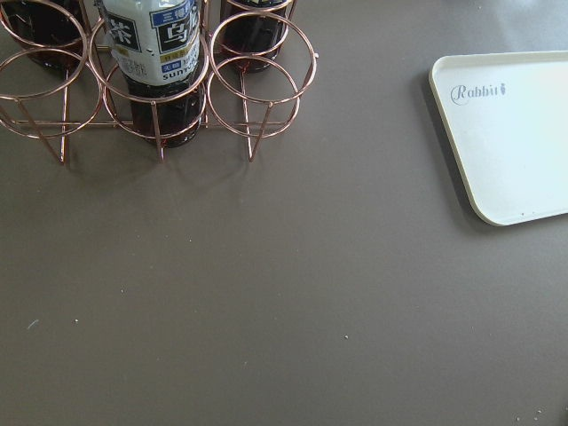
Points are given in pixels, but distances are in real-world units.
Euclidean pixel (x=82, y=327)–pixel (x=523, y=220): 47 cm.
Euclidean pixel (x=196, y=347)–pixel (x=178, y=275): 7 cm.
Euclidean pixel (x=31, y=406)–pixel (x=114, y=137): 24 cm.
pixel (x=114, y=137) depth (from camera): 40 cm.
